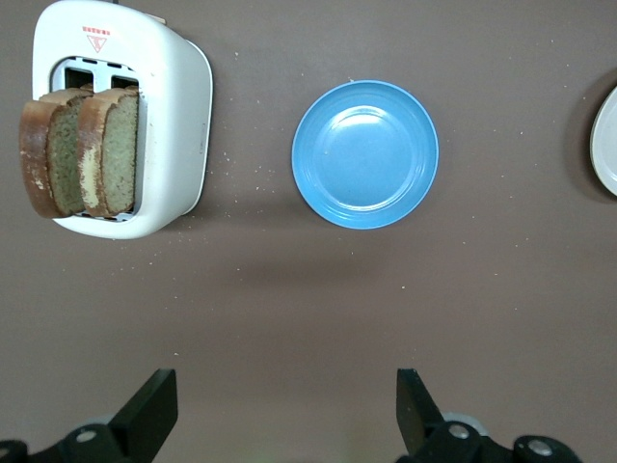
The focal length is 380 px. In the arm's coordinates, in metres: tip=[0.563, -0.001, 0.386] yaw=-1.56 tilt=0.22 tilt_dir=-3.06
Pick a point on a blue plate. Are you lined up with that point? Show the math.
Blue plate: at (364, 151)
Going straight down, the gripper lands at: (299, 196)
Gap right in the image ≈ 0.093 m
Gap up in the image ≈ 0.062 m
Image right, in the arm's axes = (cos(yaw), sin(yaw)) = (cos(-1.56), sin(-1.56)) = (0.011, -1.000)
Image up, in the arm's axes = (-sin(yaw), cos(yaw)) = (1.000, 0.011)
Move = gap right × image right + gap up × image up = 0.093 × (0.011, -1.000) + 0.062 × (1.000, 0.011) = (0.063, -0.092) m
Target = tip + move = (0.563, -0.001) + (0.063, -0.092) = (0.626, -0.093) m
Length of the move = √(0.063² + (-0.092)²) = 0.112 m
Lined up (within 0.02 m)? 0.112 ≥ 0.02, so no
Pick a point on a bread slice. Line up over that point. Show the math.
Bread slice: at (48, 125)
Going straight down, the gripper lands at: (299, 196)
Gap right in the image ≈ -0.188 m
Gap up in the image ≈ 0.106 m
Image right, in the arm's axes = (cos(yaw), sin(yaw)) = (cos(-1.56), sin(-1.56)) = (0.011, -1.000)
Image up, in the arm's axes = (-sin(yaw), cos(yaw)) = (1.000, 0.011)
Move = gap right × image right + gap up × image up = -0.188 × (0.011, -1.000) + 0.106 × (1.000, 0.011) = (0.104, 0.189) m
Target = tip + move = (0.563, -0.001) + (0.104, 0.189) = (0.667, 0.188) m
Length of the move = √(0.104² + 0.189²) = 0.216 m
Already lined up (within 0.02 m)? 0.216 ≥ 0.02, so no
